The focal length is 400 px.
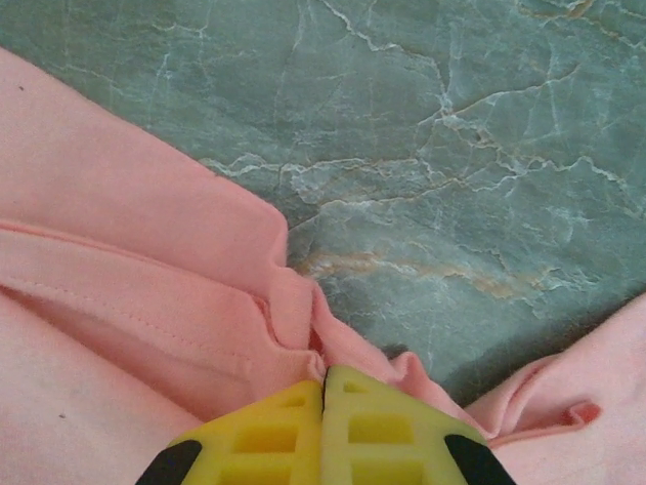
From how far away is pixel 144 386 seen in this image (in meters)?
0.10

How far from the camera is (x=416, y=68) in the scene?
0.12 m

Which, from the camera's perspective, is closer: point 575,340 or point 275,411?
point 275,411

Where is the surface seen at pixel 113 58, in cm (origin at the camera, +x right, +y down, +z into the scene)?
(-5.6, -4.9, 10.6)

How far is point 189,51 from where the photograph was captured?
0.356ft

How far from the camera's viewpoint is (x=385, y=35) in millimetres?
115

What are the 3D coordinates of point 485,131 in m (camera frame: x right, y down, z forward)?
(0.049, -0.033, 0.121)

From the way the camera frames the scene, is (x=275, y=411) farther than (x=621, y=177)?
No

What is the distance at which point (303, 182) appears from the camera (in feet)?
0.38

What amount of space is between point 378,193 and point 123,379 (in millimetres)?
85

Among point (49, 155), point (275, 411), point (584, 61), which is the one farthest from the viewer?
point (584, 61)

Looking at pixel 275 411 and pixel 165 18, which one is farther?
pixel 165 18

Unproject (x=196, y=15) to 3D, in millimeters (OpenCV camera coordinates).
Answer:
(-35, -62, 108)

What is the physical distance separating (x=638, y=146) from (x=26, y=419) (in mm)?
192

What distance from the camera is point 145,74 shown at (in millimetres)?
107

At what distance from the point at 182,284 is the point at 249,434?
0.05 meters

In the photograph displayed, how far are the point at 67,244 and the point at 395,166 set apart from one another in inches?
3.56

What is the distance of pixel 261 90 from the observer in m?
0.11

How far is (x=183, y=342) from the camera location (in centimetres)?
10.5

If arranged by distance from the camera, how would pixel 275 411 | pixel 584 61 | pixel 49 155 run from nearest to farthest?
pixel 275 411
pixel 49 155
pixel 584 61

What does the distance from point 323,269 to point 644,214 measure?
0.10 meters

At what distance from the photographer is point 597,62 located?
12.4cm

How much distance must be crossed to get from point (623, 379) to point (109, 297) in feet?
0.50
